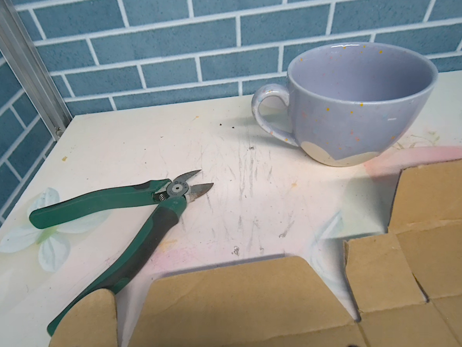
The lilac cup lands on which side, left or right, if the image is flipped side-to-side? left
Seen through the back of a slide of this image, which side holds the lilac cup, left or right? left
